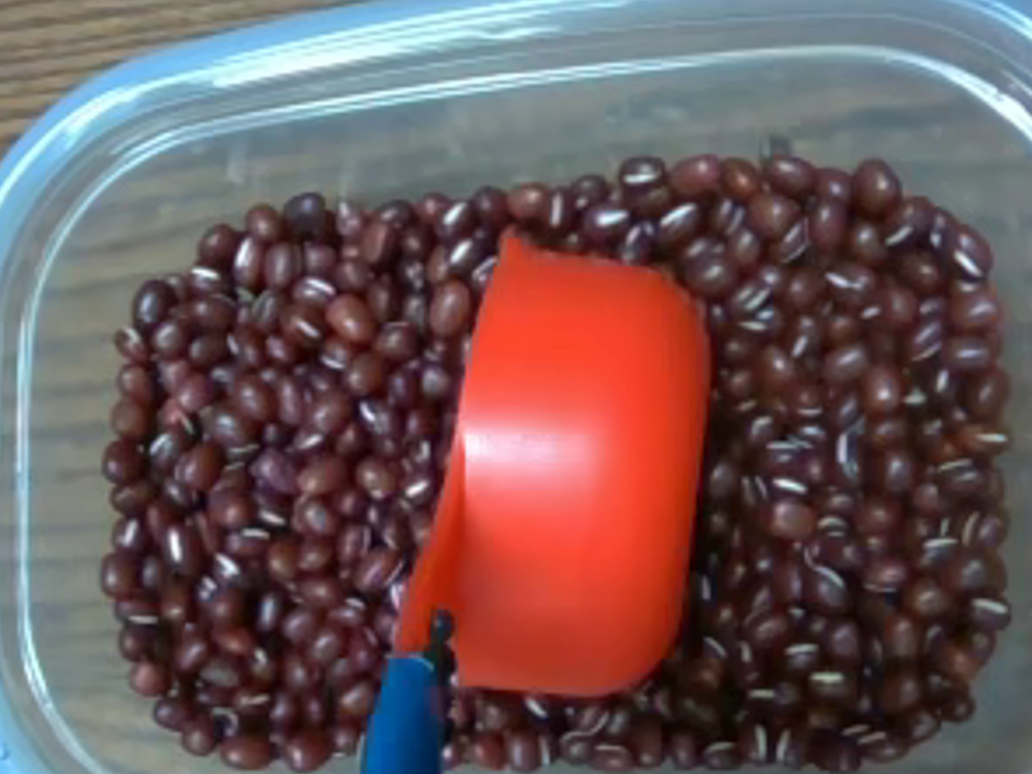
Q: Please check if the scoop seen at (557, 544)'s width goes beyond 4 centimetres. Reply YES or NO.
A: NO
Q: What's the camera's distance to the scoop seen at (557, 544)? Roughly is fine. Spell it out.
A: thirteen centimetres
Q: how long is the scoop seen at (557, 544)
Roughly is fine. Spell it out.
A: six centimetres
